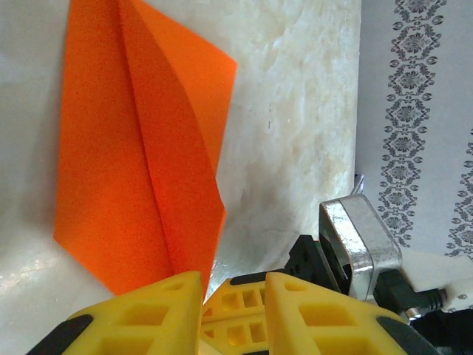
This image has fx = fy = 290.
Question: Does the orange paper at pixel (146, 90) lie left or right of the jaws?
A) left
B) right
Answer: A)

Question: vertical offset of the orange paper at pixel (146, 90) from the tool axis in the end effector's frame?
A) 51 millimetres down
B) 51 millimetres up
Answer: B)

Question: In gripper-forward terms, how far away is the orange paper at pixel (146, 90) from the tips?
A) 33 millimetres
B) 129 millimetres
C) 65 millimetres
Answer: C)

